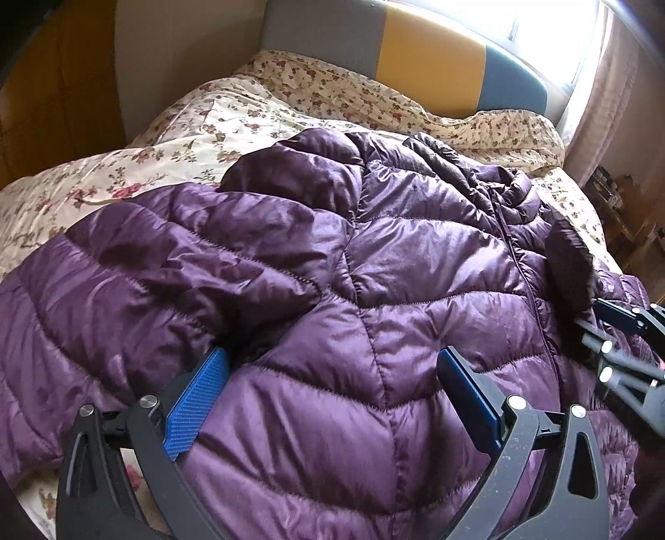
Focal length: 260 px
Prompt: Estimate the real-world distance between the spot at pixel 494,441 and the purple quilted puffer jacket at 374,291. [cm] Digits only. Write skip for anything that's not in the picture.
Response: 8.8

